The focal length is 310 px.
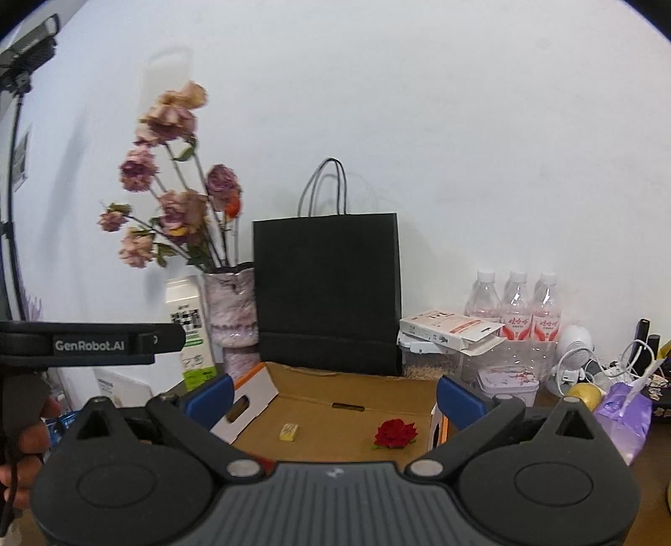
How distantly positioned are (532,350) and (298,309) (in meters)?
0.438

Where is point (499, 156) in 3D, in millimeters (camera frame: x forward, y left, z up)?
(468, -297, 267)

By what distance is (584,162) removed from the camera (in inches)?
16.14

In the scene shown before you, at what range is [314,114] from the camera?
547 mm

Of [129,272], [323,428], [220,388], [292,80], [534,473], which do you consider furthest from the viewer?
[129,272]

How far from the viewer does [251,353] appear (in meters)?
0.607

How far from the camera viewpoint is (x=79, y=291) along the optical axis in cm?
93.8

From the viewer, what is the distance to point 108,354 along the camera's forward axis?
0.409 ft

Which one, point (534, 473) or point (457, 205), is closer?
point (534, 473)

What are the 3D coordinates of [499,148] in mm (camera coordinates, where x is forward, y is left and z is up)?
(464, -297, 283)

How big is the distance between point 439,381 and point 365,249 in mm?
366

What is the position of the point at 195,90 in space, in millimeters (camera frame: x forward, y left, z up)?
(313, 189, 283)

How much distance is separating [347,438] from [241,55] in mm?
843

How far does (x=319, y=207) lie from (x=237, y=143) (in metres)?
0.251

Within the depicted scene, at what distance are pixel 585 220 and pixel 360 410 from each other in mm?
561

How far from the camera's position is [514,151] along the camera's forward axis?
456 millimetres

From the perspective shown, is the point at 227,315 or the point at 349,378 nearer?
the point at 349,378

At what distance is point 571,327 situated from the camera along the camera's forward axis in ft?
1.566

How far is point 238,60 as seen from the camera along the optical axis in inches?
21.66

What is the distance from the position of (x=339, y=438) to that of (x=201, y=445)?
1.425ft

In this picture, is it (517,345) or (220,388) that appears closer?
(220,388)

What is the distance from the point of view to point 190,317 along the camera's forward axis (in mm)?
569

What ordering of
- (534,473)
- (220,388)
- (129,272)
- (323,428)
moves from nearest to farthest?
(534,473) → (220,388) → (323,428) → (129,272)
